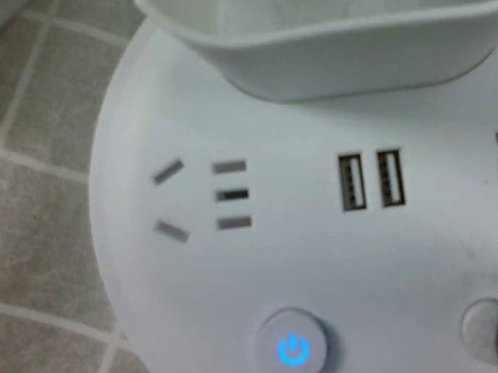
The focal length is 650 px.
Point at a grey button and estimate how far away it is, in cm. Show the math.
Location: (290, 338)
Edge pixels: (257, 346), (326, 346)
Span in pixels = 326 - 257 = 69 px
Physical span ≈ 1.5 cm
Depth = focal length · physical span / span in pixels = 650 · 1.5 / 69 = 14.1 cm
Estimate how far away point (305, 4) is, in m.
0.15
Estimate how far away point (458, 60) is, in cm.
12.4
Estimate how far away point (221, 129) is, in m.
0.15
